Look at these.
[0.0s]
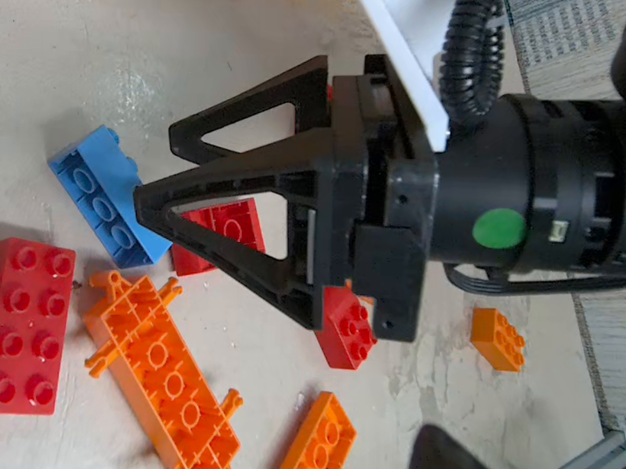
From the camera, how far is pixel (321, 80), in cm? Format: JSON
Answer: {"result_cm": 22.3}
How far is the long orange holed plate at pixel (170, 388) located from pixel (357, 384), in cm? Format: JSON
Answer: {"result_cm": 17.0}
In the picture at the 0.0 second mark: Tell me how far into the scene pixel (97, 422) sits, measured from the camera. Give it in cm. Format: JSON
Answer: {"result_cm": 22.9}
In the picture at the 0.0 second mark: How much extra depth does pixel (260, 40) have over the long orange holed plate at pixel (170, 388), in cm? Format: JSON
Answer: {"result_cm": 11.3}
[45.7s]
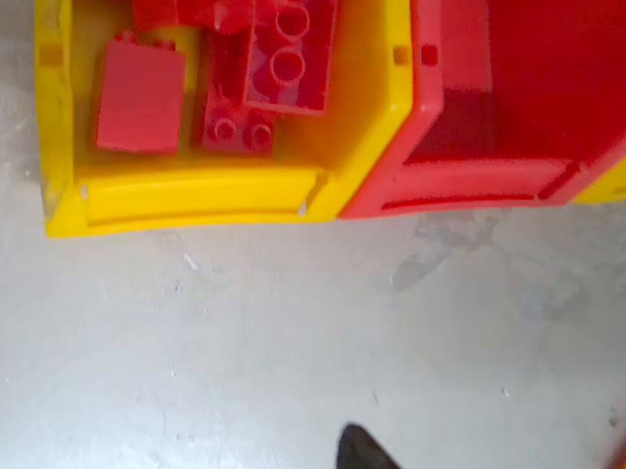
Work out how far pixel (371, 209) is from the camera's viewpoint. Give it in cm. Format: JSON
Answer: {"result_cm": 22.6}
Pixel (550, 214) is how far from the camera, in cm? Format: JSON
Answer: {"result_cm": 32.7}
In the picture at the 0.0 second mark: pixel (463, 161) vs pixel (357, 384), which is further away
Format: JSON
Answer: {"result": "pixel (357, 384)"}
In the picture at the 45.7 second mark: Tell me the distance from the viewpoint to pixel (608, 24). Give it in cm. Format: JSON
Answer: {"result_cm": 24.7}
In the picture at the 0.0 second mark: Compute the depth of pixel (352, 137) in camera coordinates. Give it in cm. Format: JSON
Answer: {"result_cm": 17.4}
